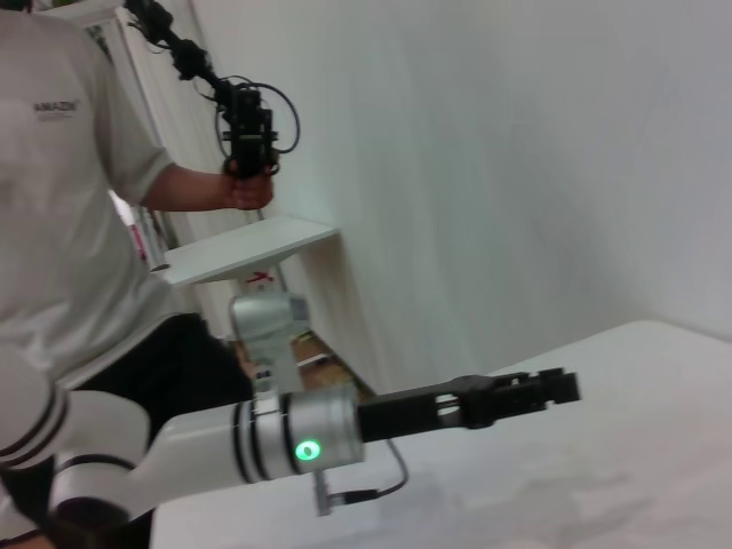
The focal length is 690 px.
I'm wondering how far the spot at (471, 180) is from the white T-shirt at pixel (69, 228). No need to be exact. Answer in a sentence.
The distance of the white T-shirt at pixel (69, 228) from the spot at (471, 180) is about 65 cm.

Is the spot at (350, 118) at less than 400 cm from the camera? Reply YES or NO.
YES

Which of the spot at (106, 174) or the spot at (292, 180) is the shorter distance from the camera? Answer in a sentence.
In the depth comparison of the spot at (106, 174) and the spot at (292, 180), the closer one is the spot at (106, 174).

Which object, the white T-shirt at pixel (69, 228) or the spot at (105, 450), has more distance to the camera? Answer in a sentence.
Of the pair the white T-shirt at pixel (69, 228) and the spot at (105, 450), the one farther out is the white T-shirt at pixel (69, 228).

